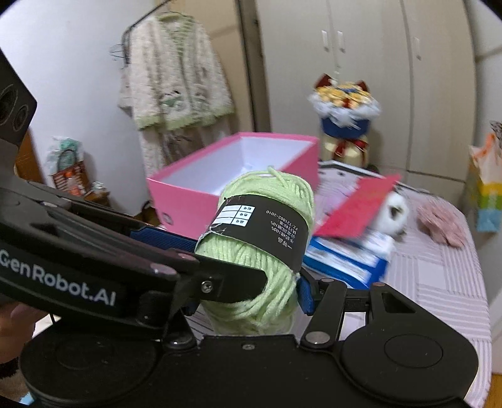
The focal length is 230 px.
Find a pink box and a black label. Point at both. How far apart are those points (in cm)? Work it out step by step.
Pink box: pixel (185, 190), depth ≈ 31.9 cm
Black label: pixel (264, 222), depth ≈ 12.3 cm
Offset across the image ≈ 10.4 cm
Depth offset = 31.9 - 12.3 = 19.6 cm
Straight-line distance = √(offset across the image² + depth offset²) = √(10.4² + 19.6²) = 22.2 cm
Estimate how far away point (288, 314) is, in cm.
11.6
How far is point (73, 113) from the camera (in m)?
1.050
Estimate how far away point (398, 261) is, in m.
0.297
